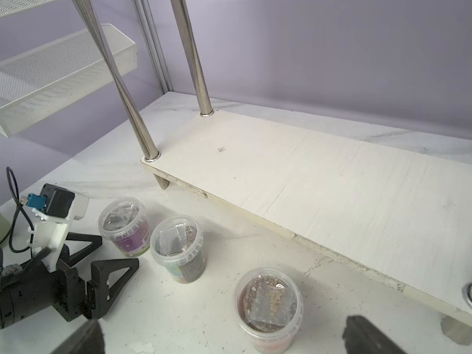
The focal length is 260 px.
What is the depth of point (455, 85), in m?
0.45
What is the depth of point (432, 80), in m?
0.47
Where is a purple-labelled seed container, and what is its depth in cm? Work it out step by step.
Pixel: (123, 222)
Edges: (100, 233), (147, 223)
Span in the image = sqrt((147 - 100)**2 + (233 - 223)**2) = 48 px
Actual span ~ 6.6 cm
Depth = focal length * actual span / span in the image = 260 * 6.6 / 48 = 35.8 cm
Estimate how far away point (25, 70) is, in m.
0.58
